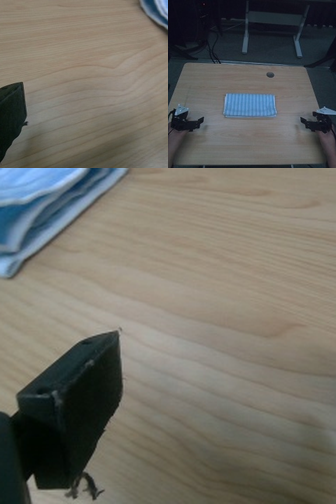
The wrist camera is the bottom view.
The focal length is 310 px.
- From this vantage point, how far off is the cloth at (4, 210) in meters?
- I'd estimate 0.18 m.
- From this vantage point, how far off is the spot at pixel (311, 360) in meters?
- I'd estimate 0.13 m.
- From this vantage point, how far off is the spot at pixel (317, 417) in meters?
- I'd estimate 0.12 m.
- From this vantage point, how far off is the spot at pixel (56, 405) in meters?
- I'd estimate 0.07 m.
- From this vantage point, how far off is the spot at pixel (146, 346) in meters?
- I'd estimate 0.15 m.
